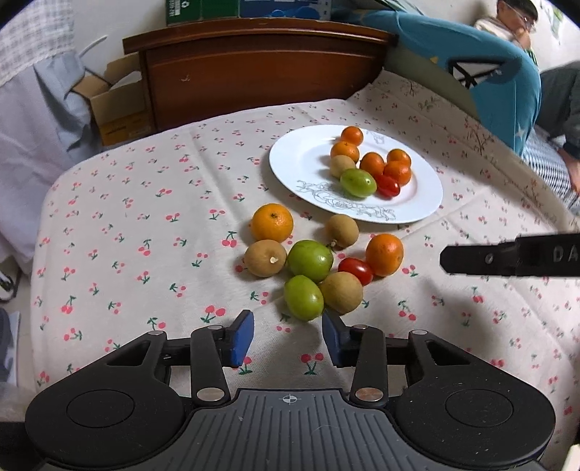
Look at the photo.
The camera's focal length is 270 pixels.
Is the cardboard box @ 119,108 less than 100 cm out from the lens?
Yes
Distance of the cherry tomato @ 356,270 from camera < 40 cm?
Yes
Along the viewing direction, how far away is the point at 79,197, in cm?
25.0 cm
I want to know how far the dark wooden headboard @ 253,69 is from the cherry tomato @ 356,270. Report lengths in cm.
38.9 cm
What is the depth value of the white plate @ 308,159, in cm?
30.4 cm
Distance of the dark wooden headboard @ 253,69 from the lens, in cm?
38.2 cm
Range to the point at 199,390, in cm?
6.1 cm
